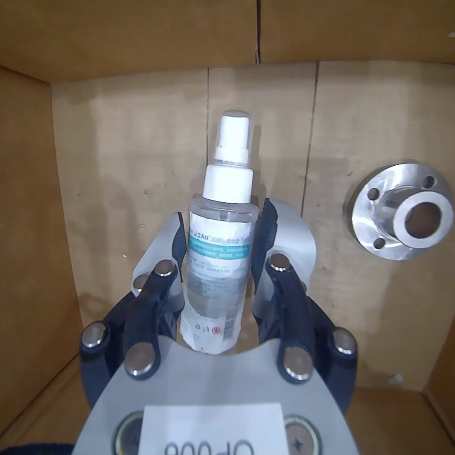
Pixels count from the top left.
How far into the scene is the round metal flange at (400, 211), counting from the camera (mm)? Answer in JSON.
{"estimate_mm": 101}
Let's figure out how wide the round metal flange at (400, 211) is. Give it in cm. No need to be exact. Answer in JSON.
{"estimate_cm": 6}
